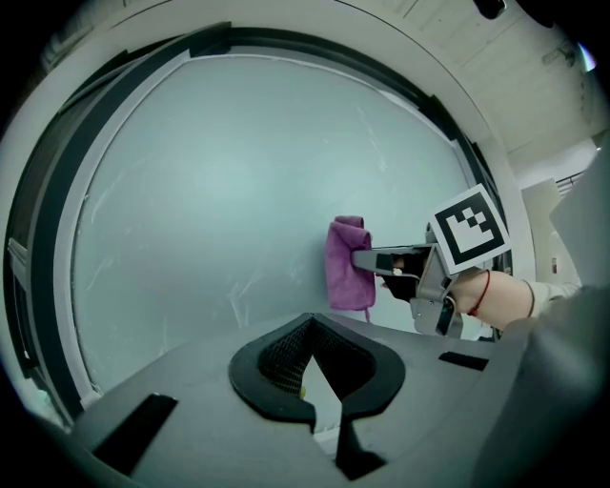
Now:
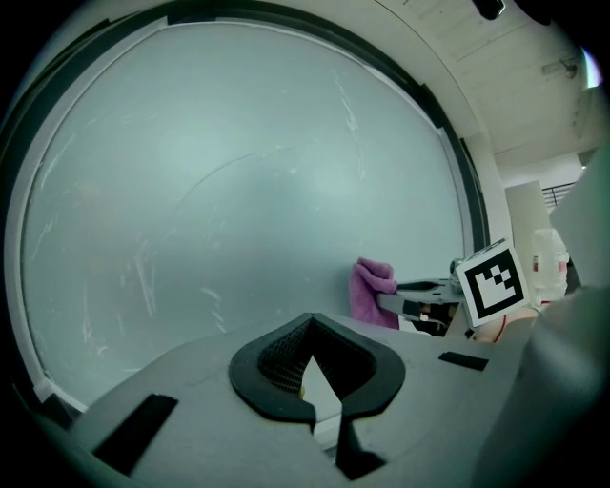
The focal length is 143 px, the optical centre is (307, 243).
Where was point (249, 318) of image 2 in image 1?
hidden
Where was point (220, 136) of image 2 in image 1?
[288, 193]
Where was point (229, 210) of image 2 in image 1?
[305, 255]
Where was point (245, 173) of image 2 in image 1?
[313, 226]
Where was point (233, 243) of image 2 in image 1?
[309, 280]
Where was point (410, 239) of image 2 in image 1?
hidden
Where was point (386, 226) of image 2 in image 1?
hidden
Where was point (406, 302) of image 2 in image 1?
moved
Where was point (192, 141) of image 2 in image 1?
[264, 197]
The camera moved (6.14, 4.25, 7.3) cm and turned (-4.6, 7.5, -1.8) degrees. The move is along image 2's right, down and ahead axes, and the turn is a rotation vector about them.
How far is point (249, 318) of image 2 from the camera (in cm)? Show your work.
In image 1: hidden, so can't triangulate
Depth ≈ 16.1 cm
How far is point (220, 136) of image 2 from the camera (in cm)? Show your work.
In image 1: (288, 193)
Lens distortion: too large to triangulate
Depth ≈ 16.0 cm
